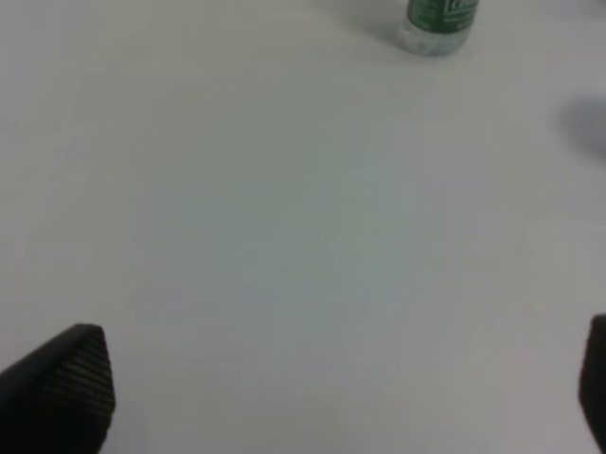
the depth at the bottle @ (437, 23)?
~48.1 centimeters.
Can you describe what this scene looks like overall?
The view shows a mostly empty, pale, smooth surface with a rounded green item partly in view at the top. Dark gripper tips show at the lower left and right edges, and a soft, blurry grey shadow sits toward the right.
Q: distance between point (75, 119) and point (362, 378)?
~30.4 centimeters.
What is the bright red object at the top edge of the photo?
The object at the top edge is green rather than red, and it looks like the lower part of a bottle or can.
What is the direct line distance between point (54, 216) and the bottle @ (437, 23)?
~33.6 centimeters.
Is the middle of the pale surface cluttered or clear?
The middle of the surface is clear, with nothing resting on it.
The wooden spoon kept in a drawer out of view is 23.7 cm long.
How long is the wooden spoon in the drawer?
23.7 cm
